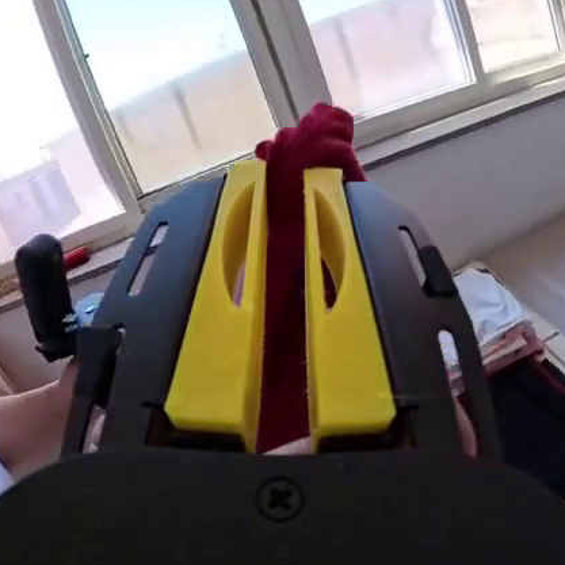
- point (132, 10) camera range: 101 centimetres.
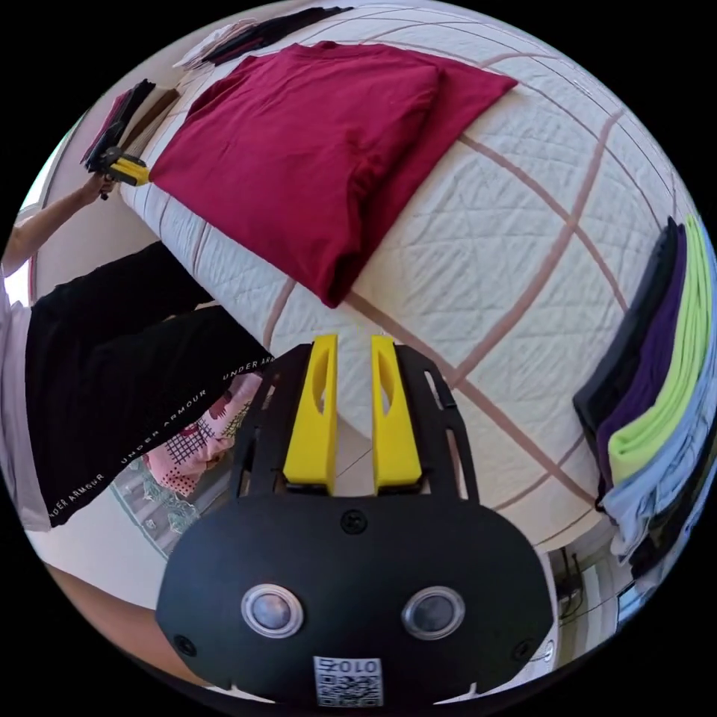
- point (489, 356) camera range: 18 centimetres.
